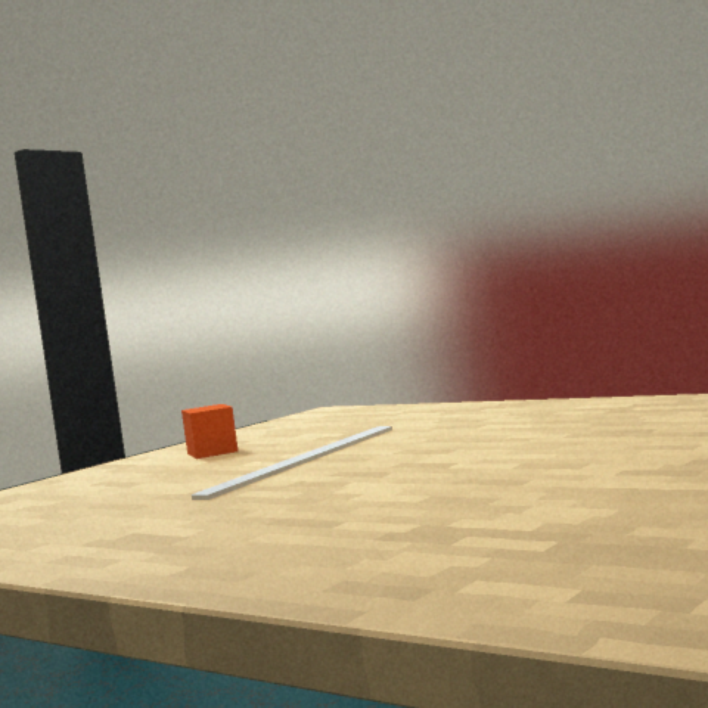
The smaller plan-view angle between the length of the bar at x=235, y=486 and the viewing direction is 32°.
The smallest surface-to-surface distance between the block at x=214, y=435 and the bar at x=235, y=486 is 10.1 centimeters.
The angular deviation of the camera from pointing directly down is 86°.
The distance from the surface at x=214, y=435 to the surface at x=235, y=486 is 18.8 centimeters.
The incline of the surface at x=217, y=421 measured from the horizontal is 90°.
